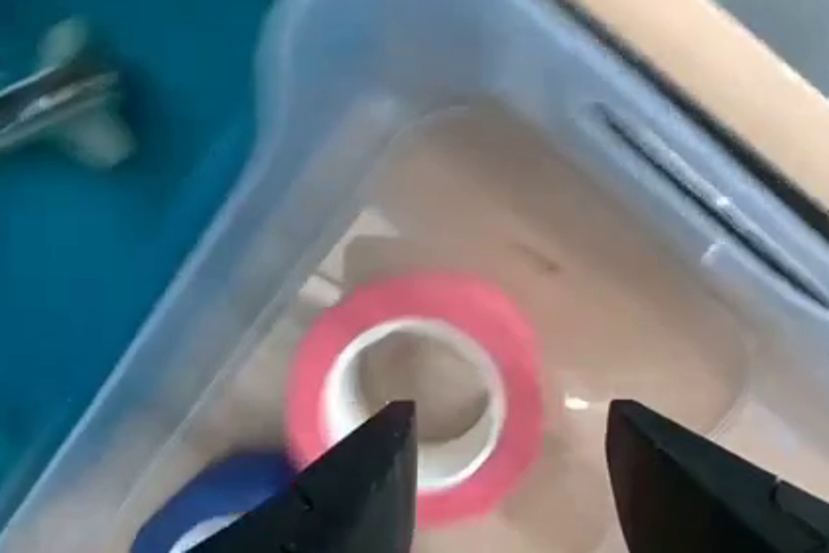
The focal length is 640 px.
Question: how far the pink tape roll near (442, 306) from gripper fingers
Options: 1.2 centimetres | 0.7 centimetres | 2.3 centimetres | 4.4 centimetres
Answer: 4.4 centimetres

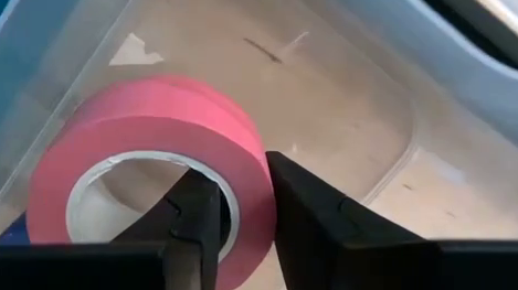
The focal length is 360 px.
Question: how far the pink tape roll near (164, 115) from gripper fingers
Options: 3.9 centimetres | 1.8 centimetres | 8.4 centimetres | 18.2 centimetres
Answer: 3.9 centimetres

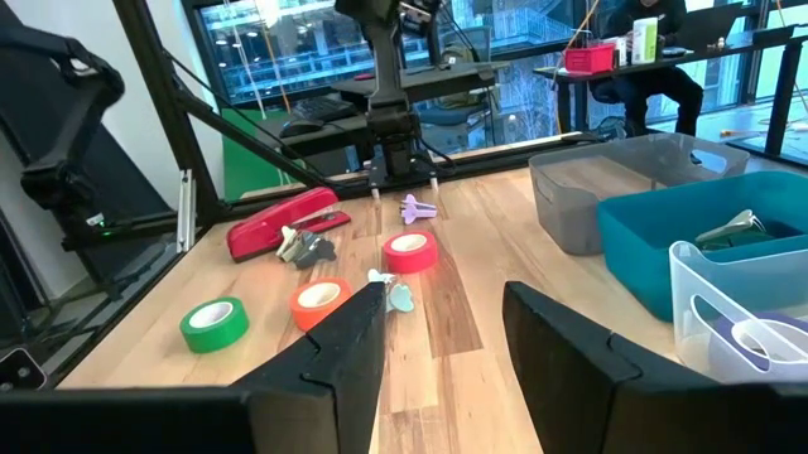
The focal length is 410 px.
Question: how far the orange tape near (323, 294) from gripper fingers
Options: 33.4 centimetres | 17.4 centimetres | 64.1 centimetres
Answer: 33.4 centimetres

